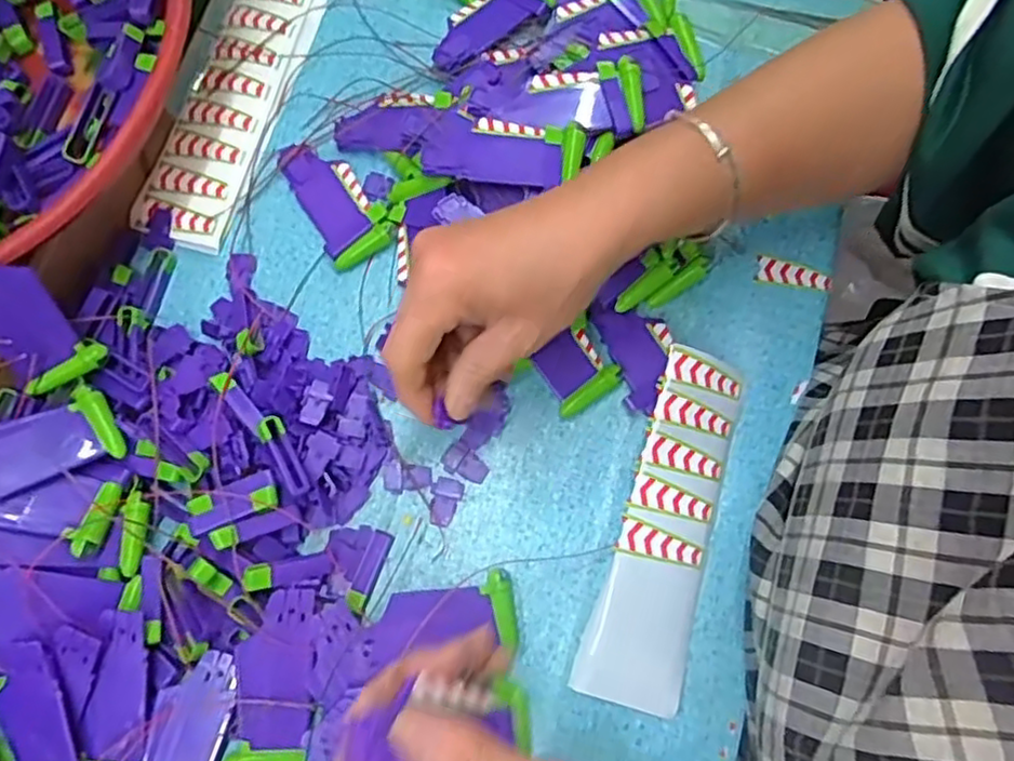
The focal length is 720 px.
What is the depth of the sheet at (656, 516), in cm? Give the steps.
Opposite edges: (721, 362), (616, 704)
Actual size ~ 19.5 cm
Size in the image = sqrt((721 - 616)**2 + (704 - 362)**2) = 358 px
Depth = focal length * actual size / size in the image = 720 * 19.5 / 358 = 39.2 cm
